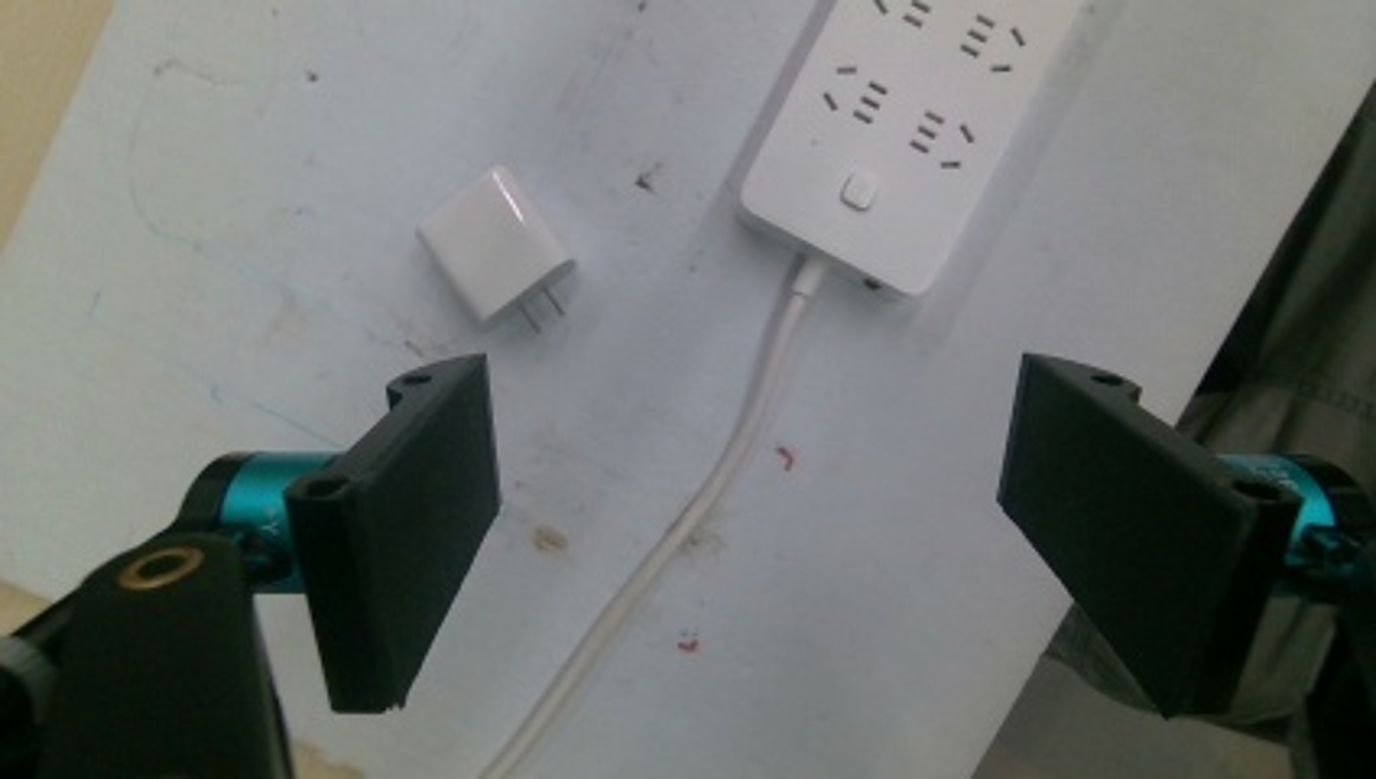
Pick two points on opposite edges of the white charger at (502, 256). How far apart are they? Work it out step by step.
Real span ≈ 5.0 cm
Edges: (458, 193), (528, 294)
Apparent span = √((528 − 458)² + (294 − 193)²) = 123 px
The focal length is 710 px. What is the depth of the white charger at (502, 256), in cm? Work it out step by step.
Distance from the camera = focal length × real span ÷ apparent span = 710 × 5.0 ÷ 123 = 28.9 cm
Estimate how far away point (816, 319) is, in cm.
31.0
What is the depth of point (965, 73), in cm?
27.5
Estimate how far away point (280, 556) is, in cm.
7.7
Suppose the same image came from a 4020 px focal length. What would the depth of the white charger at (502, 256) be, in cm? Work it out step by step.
Distance from the camera = focal length × real span ÷ apparent span = 4020 × 5.0 ÷ 123 = 163.4 cm
